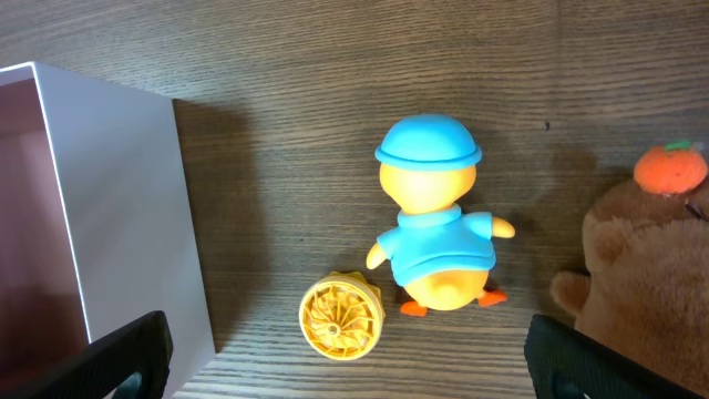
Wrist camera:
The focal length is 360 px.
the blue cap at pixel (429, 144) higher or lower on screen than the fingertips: higher
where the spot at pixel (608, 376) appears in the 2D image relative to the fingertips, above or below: below
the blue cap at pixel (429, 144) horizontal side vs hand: right
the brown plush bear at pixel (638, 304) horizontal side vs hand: right
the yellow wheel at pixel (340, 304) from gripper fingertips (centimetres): 12.1
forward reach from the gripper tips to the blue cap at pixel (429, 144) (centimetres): 9.7
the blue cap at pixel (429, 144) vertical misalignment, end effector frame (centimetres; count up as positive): 2.3
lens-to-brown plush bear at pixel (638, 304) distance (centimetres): 14.6
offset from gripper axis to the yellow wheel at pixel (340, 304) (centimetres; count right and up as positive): [-0.7, -7.4]
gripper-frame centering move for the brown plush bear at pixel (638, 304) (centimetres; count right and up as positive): [11.8, -2.9]
